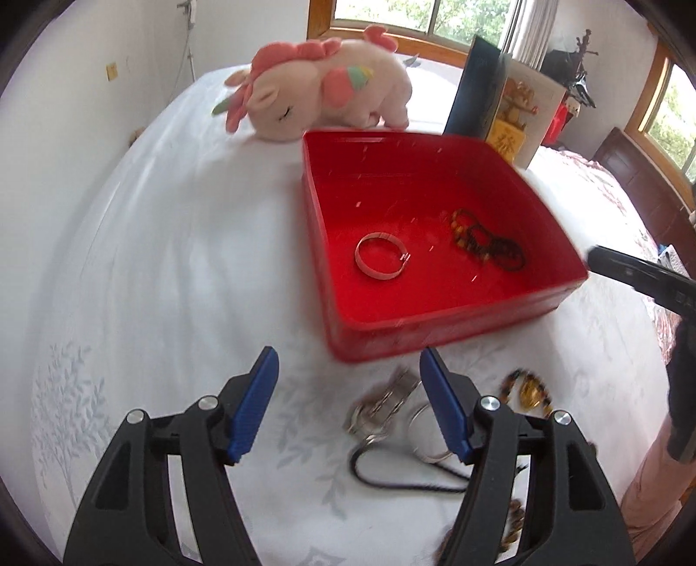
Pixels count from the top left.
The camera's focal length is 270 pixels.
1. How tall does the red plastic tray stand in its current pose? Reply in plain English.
It's 6.7 centimeters tall.
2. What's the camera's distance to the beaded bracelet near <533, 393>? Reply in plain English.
It's about 18.3 centimeters away.
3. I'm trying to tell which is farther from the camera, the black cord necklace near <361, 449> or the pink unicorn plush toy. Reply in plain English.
The pink unicorn plush toy is the more distant one.
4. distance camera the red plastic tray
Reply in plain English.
Roughly 31.6 centimeters.
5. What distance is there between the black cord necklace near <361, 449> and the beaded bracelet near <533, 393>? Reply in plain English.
Somewhere around 15.8 centimeters.
